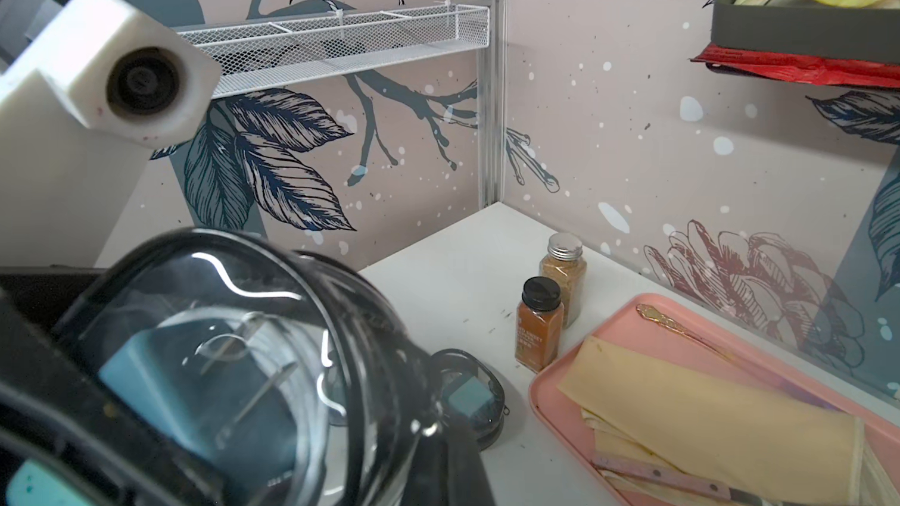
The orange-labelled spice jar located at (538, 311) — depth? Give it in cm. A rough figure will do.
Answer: About 45 centimetres.
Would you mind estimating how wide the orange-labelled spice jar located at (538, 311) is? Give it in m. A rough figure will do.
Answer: I'd estimate 0.05 metres.
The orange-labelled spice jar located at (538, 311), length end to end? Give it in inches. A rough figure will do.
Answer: It's 4 inches long.
